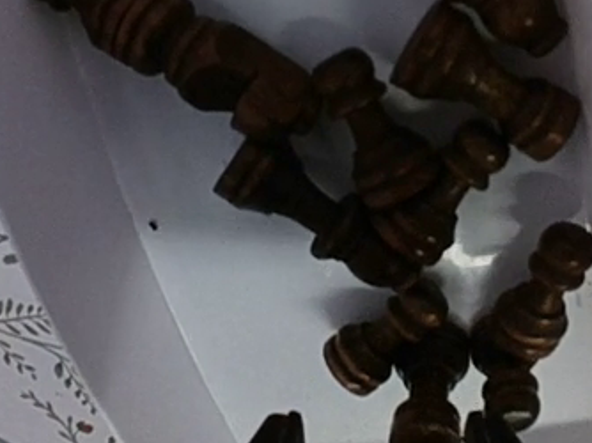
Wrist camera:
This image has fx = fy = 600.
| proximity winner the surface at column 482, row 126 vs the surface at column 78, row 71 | The surface at column 482, row 126 |
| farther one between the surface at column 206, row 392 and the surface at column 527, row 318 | The surface at column 206, row 392 |
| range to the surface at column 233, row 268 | 13.7 cm |
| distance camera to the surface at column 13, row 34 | 10.5 cm |
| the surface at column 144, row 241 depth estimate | 13.9 cm |
